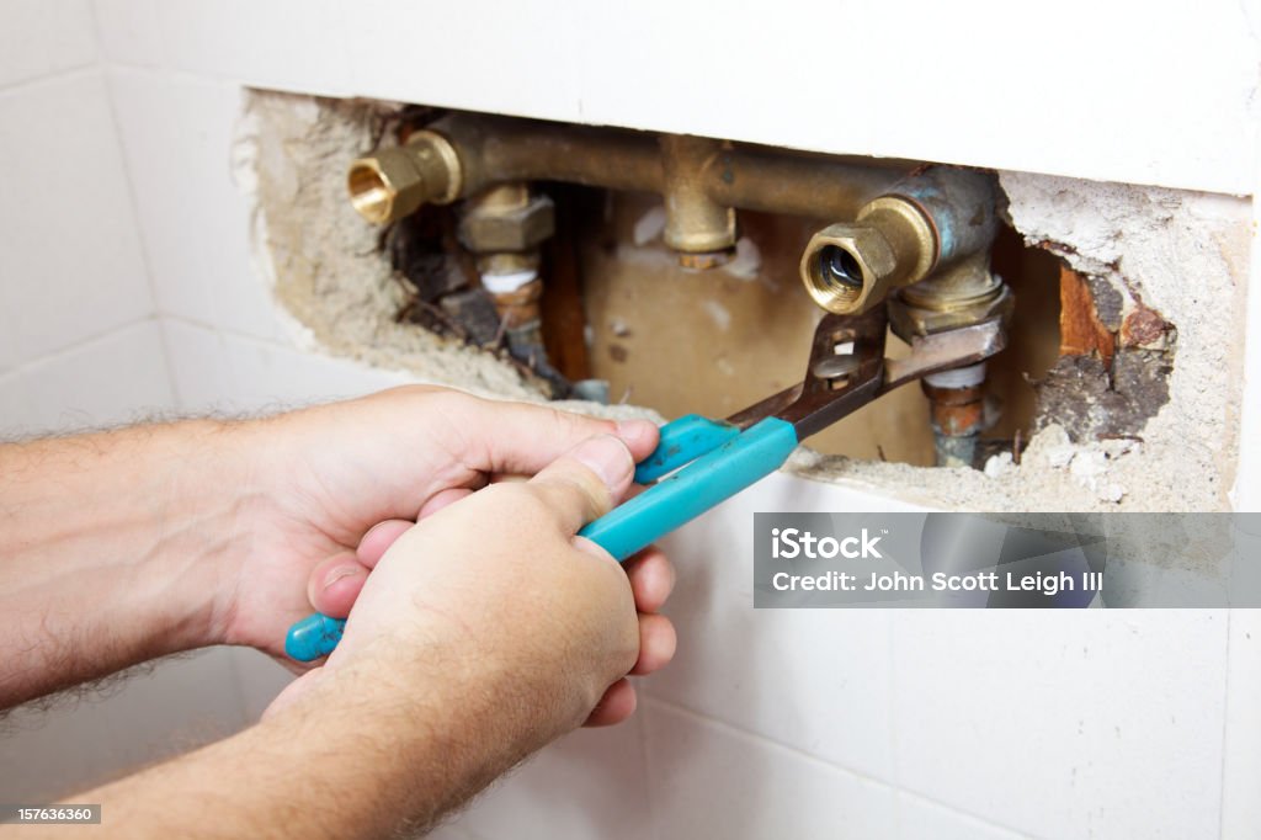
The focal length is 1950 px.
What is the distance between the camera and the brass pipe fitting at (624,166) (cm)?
about 62.3 centimeters
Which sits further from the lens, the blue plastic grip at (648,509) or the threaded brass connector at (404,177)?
the threaded brass connector
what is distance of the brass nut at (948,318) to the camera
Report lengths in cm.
about 56.0 centimeters
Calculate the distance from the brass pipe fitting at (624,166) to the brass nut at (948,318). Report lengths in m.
about 0.124 meters
